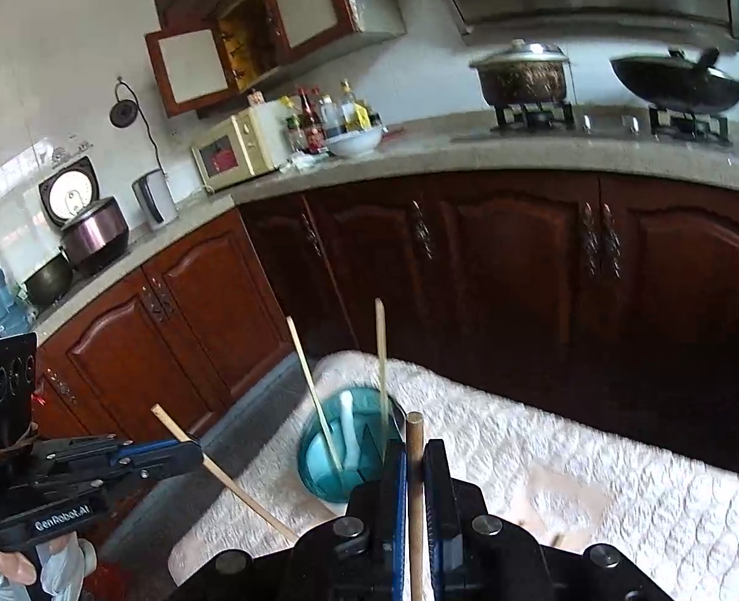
How far back is the surface at [411, 361] relative to the surface at [254, 542], as seen by the camera? -> Taking the surface at [254, 542] as the reference, the surface at [411, 361] is farther away by 82.4 cm.
How much distance separates the camera from the surface at [649, 515]? -> The depth of the surface at [649, 515] is 25.0 cm.
Give me the depth of the surface at [428, 458]. -> The depth at the surface at [428, 458] is 10.2 cm.
how far the surface at [411, 361] from the surface at [270, 65] -> The distance of the surface at [411, 361] from the surface at [270, 65] is about 147.1 cm.
